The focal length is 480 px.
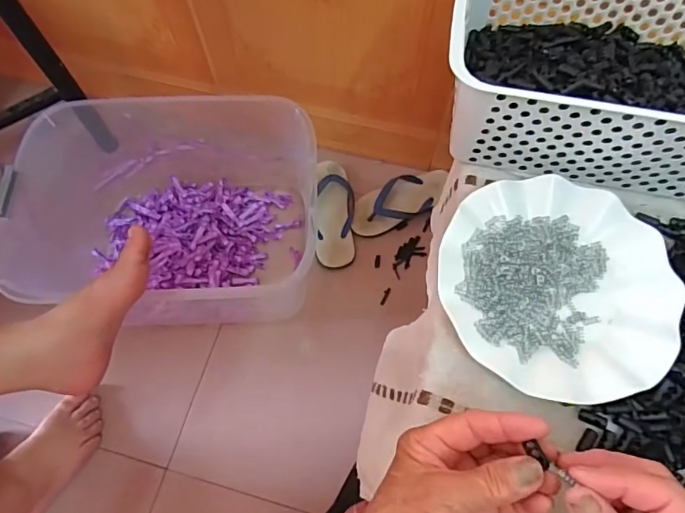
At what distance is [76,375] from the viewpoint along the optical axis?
22.56 inches

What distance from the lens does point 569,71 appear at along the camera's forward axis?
403mm

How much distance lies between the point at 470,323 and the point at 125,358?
27.65 inches

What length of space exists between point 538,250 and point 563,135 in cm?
9.4

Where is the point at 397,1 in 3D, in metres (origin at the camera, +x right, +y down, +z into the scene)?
(0.076, -0.353, 0.654)

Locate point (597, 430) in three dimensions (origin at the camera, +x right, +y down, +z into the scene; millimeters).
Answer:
(184, 126, 348)

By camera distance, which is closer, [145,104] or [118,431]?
[118,431]

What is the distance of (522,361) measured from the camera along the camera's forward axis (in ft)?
1.179

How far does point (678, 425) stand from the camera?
34.1cm

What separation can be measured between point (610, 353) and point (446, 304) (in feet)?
0.425

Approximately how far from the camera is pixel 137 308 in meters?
0.864

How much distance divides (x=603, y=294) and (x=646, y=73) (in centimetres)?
21.0

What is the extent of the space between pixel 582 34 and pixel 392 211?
20.41 inches

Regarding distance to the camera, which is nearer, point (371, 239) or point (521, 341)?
point (521, 341)

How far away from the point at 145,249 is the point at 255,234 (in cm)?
36.2

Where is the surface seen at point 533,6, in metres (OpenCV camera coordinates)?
(0.191, -0.251, 0.474)

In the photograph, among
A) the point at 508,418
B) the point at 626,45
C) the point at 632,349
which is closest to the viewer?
the point at 508,418

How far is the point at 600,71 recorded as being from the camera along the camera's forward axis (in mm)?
410

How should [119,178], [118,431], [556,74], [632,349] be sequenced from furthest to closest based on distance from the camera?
[119,178]
[118,431]
[556,74]
[632,349]

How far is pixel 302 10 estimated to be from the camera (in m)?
0.722

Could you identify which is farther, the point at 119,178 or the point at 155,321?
the point at 119,178

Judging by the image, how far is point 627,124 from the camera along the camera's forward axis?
0.347 metres

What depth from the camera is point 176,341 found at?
0.875 m
